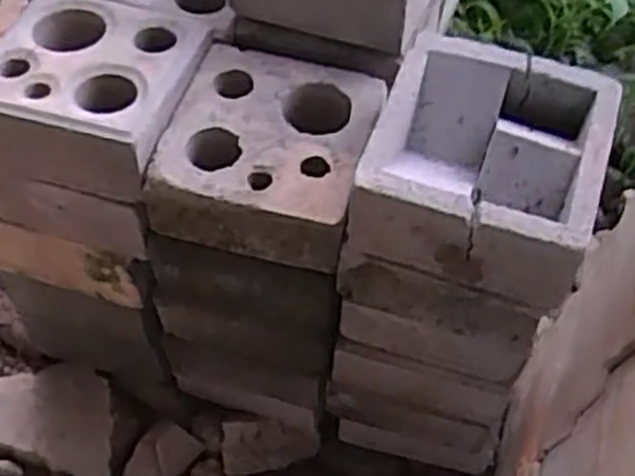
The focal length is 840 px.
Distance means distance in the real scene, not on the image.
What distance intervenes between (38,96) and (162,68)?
124 millimetres

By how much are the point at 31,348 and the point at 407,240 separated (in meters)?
0.69

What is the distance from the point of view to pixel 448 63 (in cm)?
79.1

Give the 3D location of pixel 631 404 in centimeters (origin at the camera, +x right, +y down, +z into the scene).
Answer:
(28.3, 15.0, 75.1)

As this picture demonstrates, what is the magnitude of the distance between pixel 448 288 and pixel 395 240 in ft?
0.25

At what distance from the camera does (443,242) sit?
72.4 cm

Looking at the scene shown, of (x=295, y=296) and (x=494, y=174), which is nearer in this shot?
(x=494, y=174)

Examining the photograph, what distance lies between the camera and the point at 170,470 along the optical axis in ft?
3.76

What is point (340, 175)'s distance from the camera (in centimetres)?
81.9

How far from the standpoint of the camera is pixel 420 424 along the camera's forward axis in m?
1.02

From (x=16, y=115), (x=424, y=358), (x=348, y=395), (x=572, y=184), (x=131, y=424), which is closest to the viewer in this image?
(x=572, y=184)

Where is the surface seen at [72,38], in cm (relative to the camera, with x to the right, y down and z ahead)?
(-25.7, -21.0, 89.6)

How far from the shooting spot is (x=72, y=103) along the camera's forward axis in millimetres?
827

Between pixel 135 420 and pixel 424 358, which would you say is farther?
pixel 135 420

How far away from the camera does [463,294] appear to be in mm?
778

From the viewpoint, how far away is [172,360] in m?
1.08

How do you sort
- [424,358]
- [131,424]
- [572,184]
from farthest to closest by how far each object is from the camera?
[131,424], [424,358], [572,184]

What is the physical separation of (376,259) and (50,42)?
0.42 metres

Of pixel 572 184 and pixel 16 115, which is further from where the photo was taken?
pixel 16 115

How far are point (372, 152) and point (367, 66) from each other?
0.22m

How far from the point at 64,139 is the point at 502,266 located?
1.401ft

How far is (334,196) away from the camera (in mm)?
808

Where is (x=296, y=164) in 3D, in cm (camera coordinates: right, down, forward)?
(-2.0, -7.2, 82.6)
